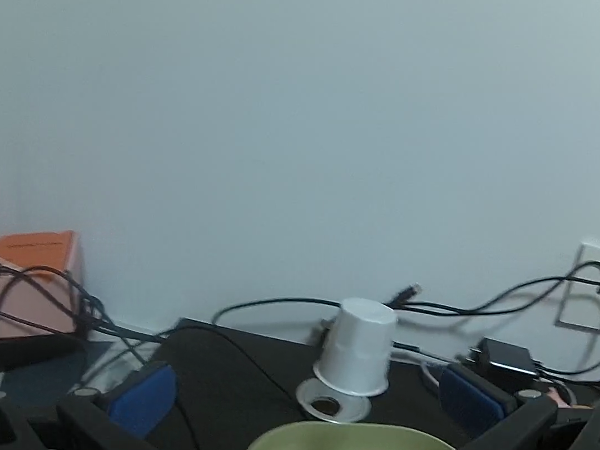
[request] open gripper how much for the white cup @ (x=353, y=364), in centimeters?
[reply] 5.7 centimeters
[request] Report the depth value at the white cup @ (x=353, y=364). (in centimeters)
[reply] 34.4 centimeters
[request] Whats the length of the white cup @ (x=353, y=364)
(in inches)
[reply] 3.4 inches
